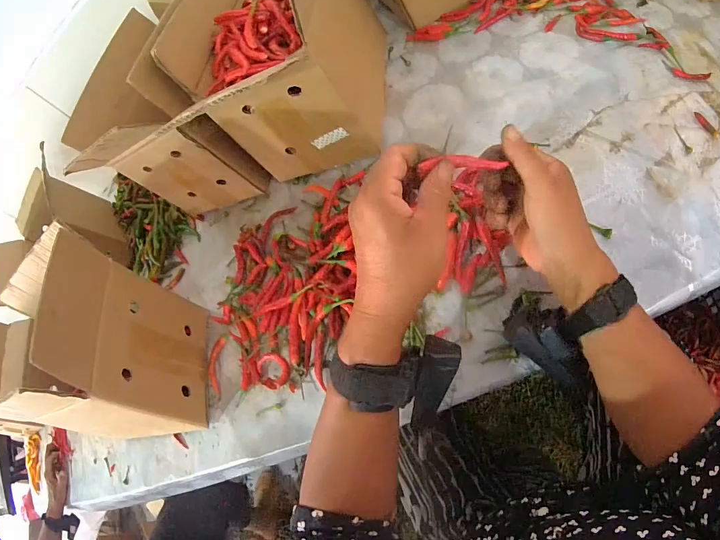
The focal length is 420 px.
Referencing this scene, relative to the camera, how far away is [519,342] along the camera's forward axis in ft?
1.013

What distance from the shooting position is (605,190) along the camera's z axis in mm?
343

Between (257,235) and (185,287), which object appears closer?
(257,235)

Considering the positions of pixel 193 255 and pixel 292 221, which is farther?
pixel 193 255

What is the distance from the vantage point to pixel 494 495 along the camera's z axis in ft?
1.489

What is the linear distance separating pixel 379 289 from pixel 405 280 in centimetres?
1.8

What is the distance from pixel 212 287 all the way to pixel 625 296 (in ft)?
1.581

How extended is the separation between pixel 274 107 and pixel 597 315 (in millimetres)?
361

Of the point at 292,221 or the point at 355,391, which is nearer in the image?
the point at 355,391

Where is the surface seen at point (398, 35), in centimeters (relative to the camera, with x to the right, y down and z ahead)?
(4.2, -35.4, 55.5)

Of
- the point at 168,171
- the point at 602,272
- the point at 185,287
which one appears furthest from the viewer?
the point at 185,287

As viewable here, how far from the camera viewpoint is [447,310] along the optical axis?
38.2 cm

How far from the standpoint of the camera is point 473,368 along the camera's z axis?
0.355 meters

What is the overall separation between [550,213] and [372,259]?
0.131 m

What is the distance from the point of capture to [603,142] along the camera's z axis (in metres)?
0.359

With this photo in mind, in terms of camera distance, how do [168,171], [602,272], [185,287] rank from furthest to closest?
[185,287] > [168,171] > [602,272]

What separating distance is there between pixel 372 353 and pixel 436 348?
57mm

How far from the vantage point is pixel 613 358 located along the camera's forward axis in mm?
262

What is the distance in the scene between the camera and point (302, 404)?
0.418m

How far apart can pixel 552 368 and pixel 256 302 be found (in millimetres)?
334

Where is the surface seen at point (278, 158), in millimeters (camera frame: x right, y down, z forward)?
(-103, -135, 488)

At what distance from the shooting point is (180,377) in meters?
0.451

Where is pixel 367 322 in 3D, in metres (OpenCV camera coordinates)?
(0.005, 0.035, 0.273)
